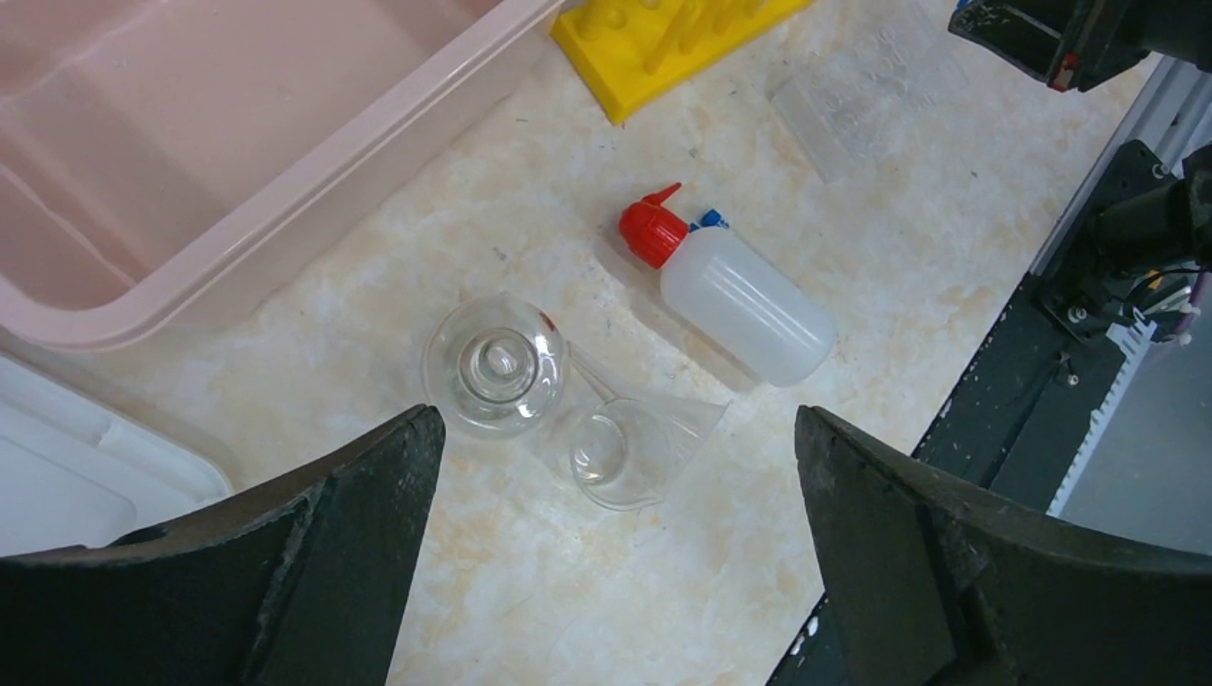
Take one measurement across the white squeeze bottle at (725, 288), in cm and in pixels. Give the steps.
Real size ≈ 14.9 cm
Opposite edges: (630, 206), (816, 367)
Size in the image = sqrt((816 - 630)^2 + (367 - 206)^2) = 246 px
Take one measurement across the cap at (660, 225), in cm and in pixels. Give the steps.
Real size ≈ 3.7 cm
Opposite edges: (644, 198), (675, 249)
Size in the image = sqrt((675 - 644)^2 + (249 - 198)^2) = 60 px
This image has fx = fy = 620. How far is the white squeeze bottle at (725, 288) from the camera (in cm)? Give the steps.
Distance from the camera = focal length * real size / size in the image = 620 * 14.9 / 246 = 37.6 cm
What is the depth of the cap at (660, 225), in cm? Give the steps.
Distance from the camera = focal length * real size / size in the image = 620 * 3.7 / 60 = 38.2 cm
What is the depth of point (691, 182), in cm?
42.6
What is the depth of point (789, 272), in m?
0.437
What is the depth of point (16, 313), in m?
0.193
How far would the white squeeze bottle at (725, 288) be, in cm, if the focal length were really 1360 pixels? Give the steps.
Distance from the camera = focal length * real size / size in the image = 1360 * 14.9 / 246 = 82.4 cm
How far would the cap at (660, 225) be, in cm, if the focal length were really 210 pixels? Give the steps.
Distance from the camera = focal length * real size / size in the image = 210 * 3.7 / 60 = 12.9 cm
